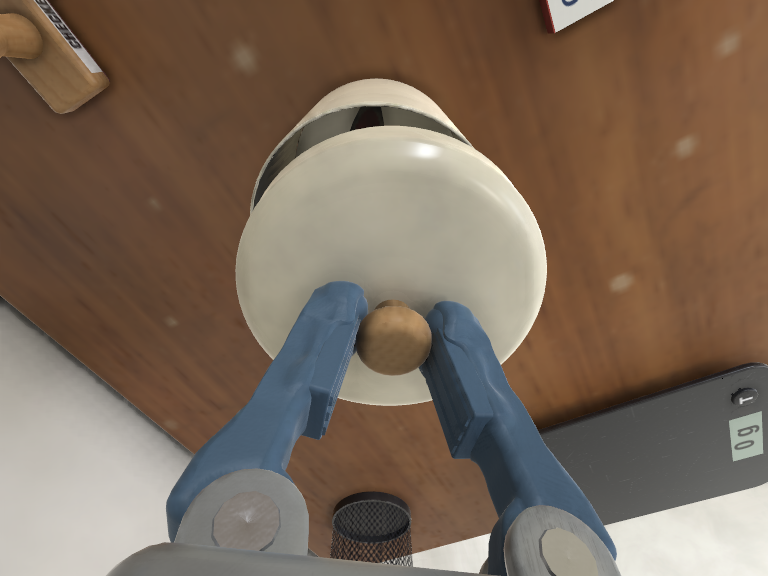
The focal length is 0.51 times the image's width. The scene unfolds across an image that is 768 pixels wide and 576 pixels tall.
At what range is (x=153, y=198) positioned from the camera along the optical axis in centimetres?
24.5

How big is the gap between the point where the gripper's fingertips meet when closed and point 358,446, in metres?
0.281

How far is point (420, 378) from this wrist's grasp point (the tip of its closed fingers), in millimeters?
30

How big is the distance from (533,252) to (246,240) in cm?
8.4

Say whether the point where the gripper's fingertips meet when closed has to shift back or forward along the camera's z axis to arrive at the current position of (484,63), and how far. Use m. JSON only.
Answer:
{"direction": "forward", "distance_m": 0.086}

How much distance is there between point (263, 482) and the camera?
0.063 m

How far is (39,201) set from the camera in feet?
0.804

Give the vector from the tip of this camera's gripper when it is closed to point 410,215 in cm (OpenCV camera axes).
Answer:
(0.5, -3.0, -1.3)

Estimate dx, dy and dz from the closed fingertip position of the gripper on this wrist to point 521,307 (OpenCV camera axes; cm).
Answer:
(4.1, -0.4, 0.5)

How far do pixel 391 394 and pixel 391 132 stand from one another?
0.089 metres

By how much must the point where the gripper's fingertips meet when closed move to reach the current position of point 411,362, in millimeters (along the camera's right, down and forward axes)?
(5, 10, -12)

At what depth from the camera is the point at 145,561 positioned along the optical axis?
0.040 m

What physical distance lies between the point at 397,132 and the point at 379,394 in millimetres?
89

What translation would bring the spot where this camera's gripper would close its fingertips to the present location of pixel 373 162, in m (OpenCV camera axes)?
(-0.005, -0.043, -0.018)

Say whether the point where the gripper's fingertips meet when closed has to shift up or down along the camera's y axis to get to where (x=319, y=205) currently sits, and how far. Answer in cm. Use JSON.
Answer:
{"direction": "up", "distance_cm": 3.3}

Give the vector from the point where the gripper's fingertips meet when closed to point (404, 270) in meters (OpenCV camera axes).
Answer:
(0.004, -0.016, -0.007)

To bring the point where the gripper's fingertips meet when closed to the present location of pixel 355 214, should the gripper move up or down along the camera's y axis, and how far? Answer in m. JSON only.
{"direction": "up", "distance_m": 0.030}

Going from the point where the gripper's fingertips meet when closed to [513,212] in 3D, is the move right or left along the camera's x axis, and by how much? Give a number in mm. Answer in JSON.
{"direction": "right", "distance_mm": 34}

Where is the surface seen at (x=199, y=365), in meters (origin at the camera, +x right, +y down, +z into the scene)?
(-0.144, 0.060, 0.316)

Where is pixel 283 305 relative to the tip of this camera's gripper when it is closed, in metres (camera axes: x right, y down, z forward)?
(-0.033, -0.005, 0.002)
